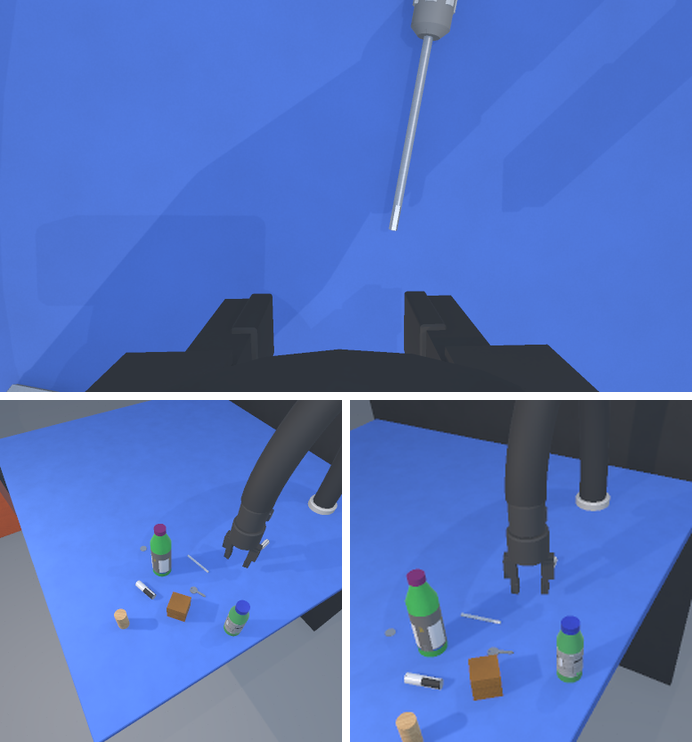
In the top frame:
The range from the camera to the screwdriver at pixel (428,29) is 5.6 in.
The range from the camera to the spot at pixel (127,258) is 6.4 in.
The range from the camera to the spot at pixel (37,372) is 6.6 in.
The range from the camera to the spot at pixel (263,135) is 6.2 in.
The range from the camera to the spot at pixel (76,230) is 6.3 in.
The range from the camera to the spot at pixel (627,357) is 6.8 in.
